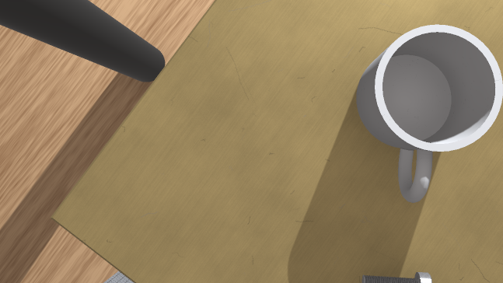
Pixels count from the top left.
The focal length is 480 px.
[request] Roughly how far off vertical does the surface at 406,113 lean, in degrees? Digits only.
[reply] 90
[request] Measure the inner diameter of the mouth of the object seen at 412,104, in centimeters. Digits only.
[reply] 7.1
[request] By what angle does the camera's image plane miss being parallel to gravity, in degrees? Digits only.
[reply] 86
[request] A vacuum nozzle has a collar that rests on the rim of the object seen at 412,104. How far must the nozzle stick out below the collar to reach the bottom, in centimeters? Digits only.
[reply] 8.0
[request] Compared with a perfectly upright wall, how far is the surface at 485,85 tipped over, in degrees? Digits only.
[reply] 0
